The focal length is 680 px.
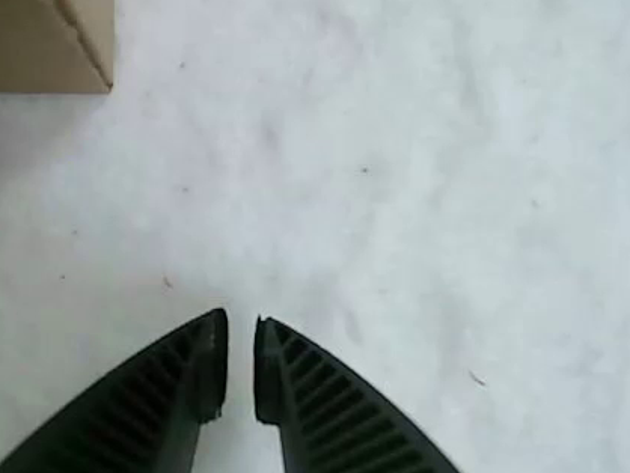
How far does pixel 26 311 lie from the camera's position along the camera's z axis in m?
0.139

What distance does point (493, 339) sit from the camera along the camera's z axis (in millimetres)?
151

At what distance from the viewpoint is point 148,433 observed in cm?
10.0

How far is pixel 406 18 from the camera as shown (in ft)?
0.512

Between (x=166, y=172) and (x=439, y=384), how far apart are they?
7.5 cm

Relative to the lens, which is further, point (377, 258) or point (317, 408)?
point (377, 258)

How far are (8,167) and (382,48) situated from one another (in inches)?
3.36

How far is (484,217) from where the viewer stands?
0.153 m

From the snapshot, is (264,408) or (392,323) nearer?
(264,408)

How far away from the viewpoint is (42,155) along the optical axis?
0.142 m

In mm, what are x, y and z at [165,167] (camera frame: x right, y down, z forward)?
(-32, -15, 146)

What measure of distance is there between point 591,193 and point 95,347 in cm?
11.4

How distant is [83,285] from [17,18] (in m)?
0.058

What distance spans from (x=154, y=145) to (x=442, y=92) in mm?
65

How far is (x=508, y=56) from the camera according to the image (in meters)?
0.158

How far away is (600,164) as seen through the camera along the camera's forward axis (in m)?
0.157

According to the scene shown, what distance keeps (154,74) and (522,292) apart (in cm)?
9.4

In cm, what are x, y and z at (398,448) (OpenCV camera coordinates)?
(1.2, 3.1, 9.9)

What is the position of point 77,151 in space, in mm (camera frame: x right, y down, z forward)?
(-51, -18, 143)

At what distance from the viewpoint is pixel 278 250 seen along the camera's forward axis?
0.147 meters

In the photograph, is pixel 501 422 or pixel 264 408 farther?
pixel 501 422
